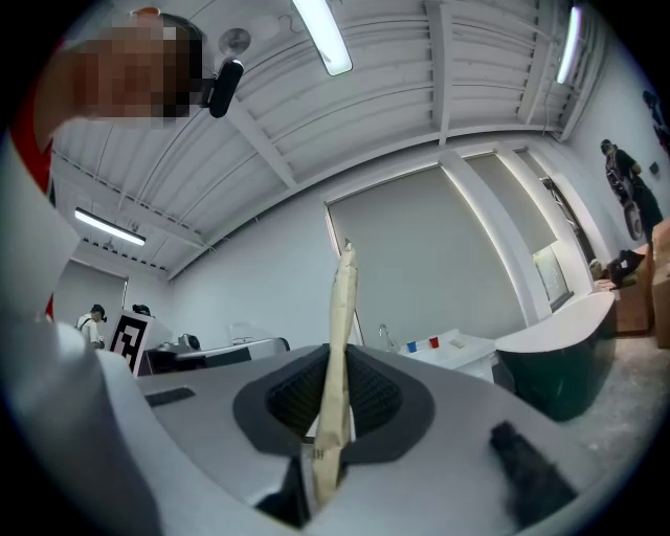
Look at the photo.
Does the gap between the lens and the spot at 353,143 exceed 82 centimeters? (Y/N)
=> Y.
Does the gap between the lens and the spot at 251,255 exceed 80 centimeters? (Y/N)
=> Y.
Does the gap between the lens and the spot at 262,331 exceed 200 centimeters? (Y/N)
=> N.
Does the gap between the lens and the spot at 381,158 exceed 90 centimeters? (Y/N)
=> Y.
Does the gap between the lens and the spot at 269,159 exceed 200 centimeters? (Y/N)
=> N.
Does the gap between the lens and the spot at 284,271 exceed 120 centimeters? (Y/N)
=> Y.
